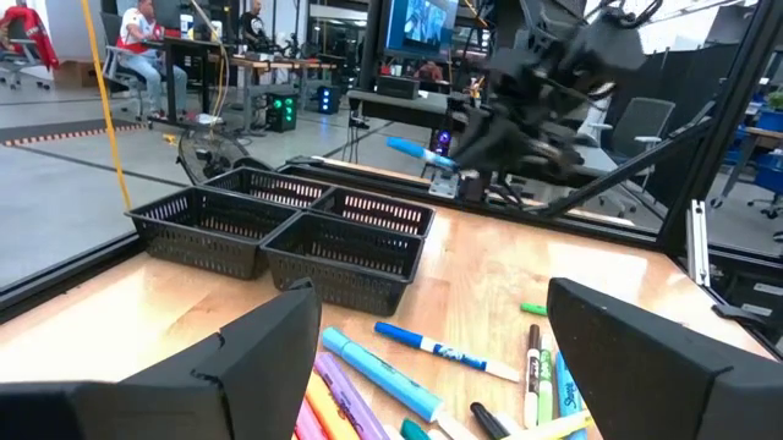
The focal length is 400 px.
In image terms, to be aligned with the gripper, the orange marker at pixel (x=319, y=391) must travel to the right.
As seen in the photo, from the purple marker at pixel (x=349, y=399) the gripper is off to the right.
